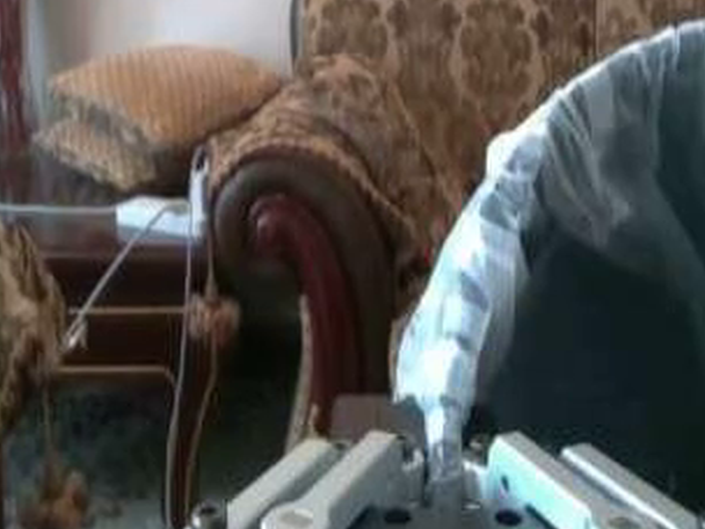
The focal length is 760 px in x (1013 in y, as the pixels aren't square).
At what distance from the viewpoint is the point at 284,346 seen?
146.0 cm

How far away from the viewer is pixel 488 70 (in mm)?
1863

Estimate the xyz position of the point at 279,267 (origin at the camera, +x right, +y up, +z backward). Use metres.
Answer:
(-0.131, -0.002, -1.380)

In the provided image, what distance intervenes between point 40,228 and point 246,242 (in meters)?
0.467

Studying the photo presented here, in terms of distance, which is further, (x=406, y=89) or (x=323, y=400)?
(x=406, y=89)

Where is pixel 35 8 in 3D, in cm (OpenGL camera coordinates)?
(-91.0, 55.7, -218.3)

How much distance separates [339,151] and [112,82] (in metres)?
0.655

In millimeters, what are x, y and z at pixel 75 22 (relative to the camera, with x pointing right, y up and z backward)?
(-798, 528, -2184)

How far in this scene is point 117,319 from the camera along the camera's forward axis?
1473 mm

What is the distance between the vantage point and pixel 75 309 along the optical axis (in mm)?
1462

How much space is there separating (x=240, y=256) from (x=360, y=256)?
216mm

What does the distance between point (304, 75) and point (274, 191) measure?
10.83 inches

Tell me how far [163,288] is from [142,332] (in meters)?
0.075

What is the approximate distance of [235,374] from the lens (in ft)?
4.897

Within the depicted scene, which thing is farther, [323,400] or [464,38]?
[464,38]

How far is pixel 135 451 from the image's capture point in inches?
67.12

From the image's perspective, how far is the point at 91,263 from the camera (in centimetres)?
145.5

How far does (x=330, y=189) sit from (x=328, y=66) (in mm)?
272

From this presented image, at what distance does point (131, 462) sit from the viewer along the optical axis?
5.526 ft

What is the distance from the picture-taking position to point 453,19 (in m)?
1.861
